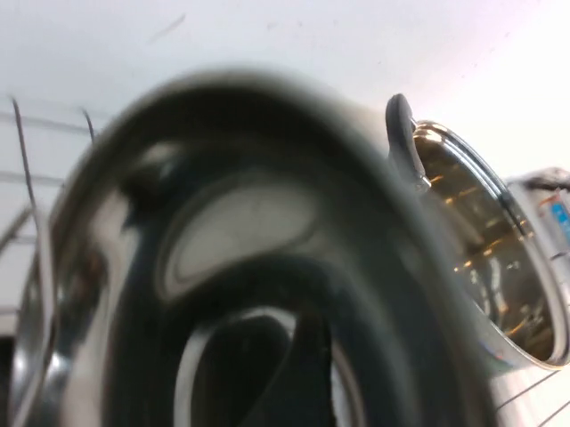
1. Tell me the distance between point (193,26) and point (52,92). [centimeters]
11 cm or so.
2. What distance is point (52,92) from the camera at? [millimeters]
The depth is 396 mm.
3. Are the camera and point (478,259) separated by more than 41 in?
No.
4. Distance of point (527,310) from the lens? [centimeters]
Point (527,310) sits about 47 cm away.
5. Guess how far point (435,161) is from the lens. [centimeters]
Estimated at 50 cm.
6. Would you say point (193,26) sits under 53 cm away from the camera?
Yes.
